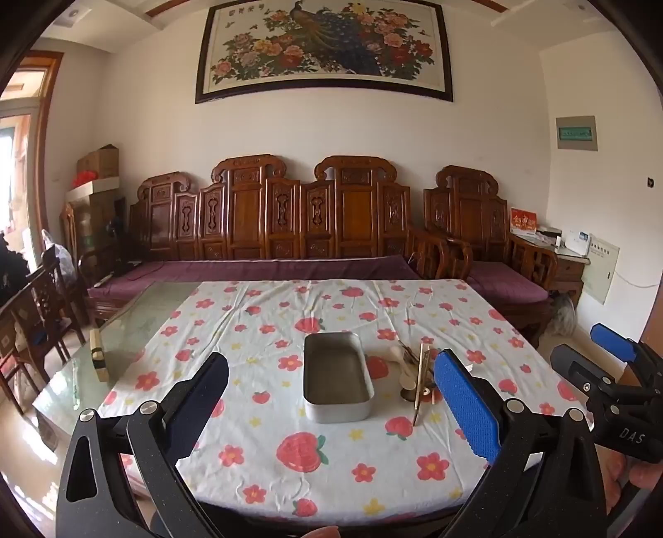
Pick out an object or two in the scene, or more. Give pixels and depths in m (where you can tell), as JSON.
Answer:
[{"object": "small wooden block", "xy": [98, 354]}, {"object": "empty rectangular metal tin", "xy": [337, 375], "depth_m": 0.512}]

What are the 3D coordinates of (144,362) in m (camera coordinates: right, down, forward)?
(-0.472, 0.203, 0.494)

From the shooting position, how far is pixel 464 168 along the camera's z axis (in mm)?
1464

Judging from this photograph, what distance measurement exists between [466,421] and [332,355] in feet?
1.683

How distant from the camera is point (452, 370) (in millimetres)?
94

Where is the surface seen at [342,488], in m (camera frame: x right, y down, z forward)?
(0.016, 0.299, 0.280)

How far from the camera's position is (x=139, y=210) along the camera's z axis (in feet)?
4.933

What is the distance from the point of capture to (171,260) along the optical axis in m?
1.569

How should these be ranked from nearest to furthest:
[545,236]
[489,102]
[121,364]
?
[121,364]
[489,102]
[545,236]

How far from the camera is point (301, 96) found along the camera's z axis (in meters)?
1.333

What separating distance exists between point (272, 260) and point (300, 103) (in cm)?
105.4

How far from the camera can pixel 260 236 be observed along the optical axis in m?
1.559

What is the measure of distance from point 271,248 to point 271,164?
54.8cm

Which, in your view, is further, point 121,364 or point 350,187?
point 350,187

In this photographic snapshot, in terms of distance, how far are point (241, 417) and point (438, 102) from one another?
1.965 metres

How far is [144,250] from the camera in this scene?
1.556m

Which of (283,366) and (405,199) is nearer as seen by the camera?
(283,366)

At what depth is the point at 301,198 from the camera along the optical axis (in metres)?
1.524
